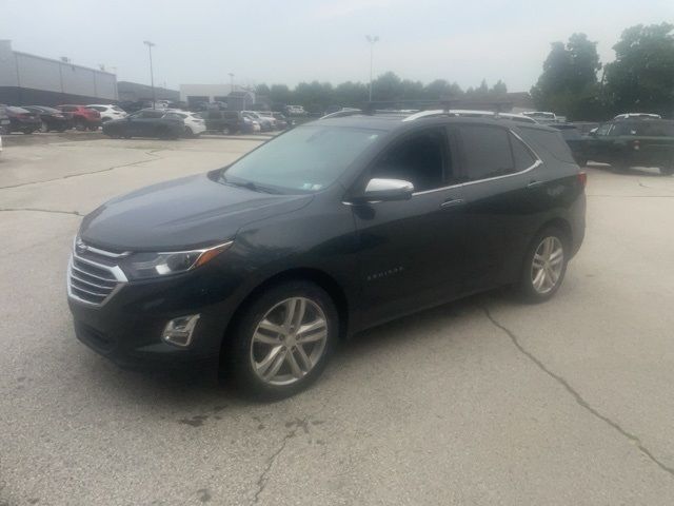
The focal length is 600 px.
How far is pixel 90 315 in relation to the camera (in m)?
3.33

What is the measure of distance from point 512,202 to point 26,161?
15.0 metres

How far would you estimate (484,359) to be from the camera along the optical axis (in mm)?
4250

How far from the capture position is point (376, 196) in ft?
12.6

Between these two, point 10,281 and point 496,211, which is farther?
point 10,281

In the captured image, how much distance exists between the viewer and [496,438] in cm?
324

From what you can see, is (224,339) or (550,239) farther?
(550,239)

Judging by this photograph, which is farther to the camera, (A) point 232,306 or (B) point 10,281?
(B) point 10,281

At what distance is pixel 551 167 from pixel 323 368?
2.99 meters

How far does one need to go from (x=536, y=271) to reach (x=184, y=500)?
3.78 m

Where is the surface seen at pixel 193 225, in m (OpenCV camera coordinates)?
(-0.81, -0.16, 3.38)

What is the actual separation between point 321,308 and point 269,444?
2.93 feet

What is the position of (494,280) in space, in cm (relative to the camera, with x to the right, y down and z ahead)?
(130, 23, 495)

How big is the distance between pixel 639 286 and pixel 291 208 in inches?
167

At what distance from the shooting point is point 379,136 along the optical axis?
423cm

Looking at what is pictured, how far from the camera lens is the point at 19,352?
4133 millimetres

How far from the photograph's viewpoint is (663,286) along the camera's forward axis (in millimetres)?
6141

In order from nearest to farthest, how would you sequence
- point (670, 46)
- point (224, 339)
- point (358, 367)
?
1. point (224, 339)
2. point (358, 367)
3. point (670, 46)

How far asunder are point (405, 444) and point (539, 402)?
1.01 m

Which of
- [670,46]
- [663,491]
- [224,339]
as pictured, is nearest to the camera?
[663,491]

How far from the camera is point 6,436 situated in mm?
3113

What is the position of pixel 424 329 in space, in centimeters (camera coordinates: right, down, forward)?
(70, 61, 479)

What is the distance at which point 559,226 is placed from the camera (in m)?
5.50
